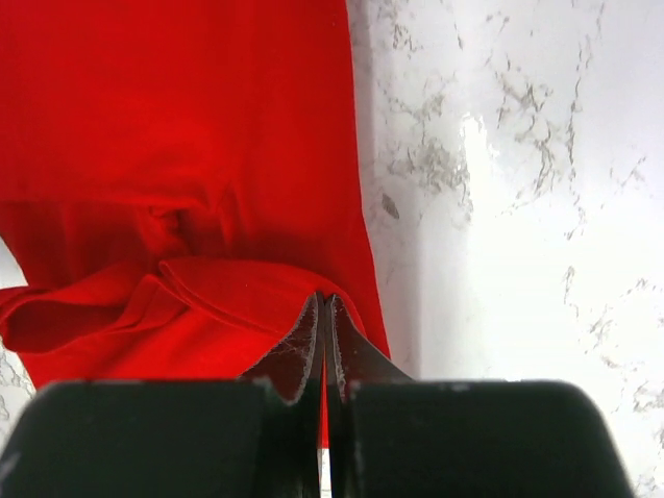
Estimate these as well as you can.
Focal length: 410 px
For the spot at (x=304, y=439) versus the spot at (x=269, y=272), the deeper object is the spot at (x=269, y=272).
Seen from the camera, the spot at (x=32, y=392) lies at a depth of 33.0 cm.
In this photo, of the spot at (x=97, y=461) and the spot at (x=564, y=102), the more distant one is the spot at (x=564, y=102).
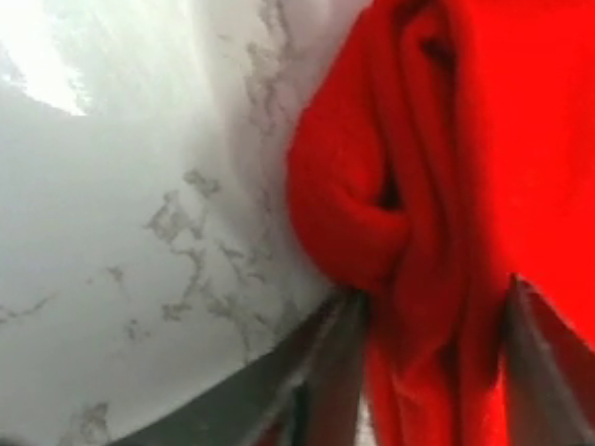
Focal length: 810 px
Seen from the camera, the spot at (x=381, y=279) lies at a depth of 14.1 cm.
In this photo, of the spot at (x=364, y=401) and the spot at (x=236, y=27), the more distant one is the spot at (x=364, y=401).
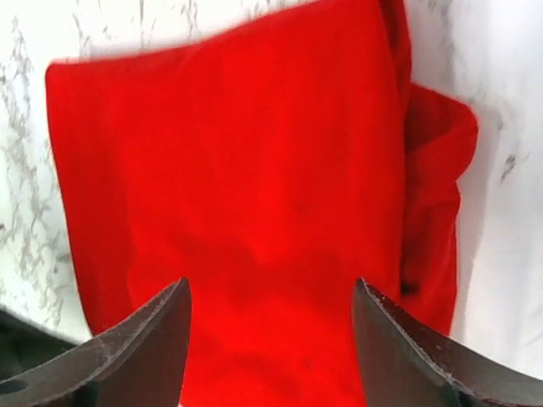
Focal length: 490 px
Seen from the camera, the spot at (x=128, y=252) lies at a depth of 29.8 cm.
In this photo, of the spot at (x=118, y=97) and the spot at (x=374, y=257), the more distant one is the spot at (x=118, y=97).
